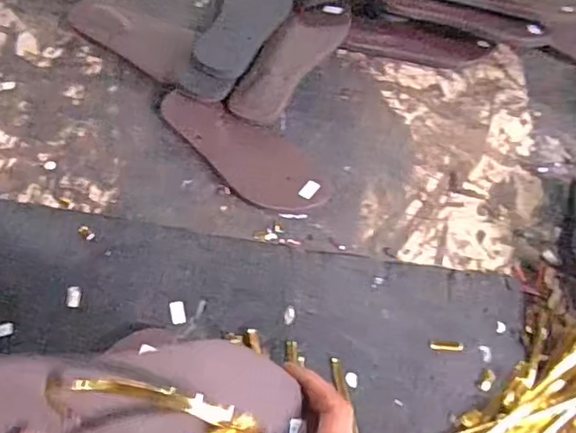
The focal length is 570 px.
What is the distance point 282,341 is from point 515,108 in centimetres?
46.9

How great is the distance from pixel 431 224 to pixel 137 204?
35.6 centimetres

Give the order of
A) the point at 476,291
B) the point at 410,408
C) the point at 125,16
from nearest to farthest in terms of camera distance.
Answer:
the point at 410,408
the point at 476,291
the point at 125,16

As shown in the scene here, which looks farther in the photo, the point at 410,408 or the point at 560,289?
the point at 560,289

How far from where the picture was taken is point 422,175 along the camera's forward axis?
2.441 ft

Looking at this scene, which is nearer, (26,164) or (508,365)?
(508,365)

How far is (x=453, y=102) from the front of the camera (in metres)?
0.817

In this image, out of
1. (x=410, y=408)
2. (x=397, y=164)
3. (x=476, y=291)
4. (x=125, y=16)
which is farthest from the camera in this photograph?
(x=125, y=16)

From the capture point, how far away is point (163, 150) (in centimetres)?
71.6

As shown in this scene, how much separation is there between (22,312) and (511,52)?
0.753 metres

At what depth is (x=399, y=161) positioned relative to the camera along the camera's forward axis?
751 millimetres

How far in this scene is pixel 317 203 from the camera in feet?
2.283

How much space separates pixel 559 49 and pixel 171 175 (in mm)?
603

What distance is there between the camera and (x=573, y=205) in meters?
0.754

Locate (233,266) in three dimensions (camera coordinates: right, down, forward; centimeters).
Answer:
(-6.3, 5.7, 65.0)

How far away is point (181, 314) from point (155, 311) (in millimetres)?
29

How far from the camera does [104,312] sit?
601mm

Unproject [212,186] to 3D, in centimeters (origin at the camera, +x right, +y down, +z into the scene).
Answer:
(-9.4, -3.6, 69.7)

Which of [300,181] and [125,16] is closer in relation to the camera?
[300,181]

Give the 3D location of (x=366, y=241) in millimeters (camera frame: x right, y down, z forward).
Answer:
(91, 30, 689)

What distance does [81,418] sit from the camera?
30.4 cm

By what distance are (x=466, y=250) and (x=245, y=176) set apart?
0.277m

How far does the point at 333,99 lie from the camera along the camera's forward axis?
0.804 metres
